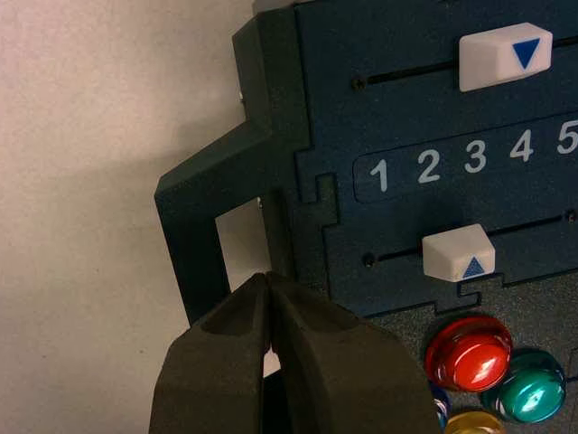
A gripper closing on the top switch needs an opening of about 1.2cm.
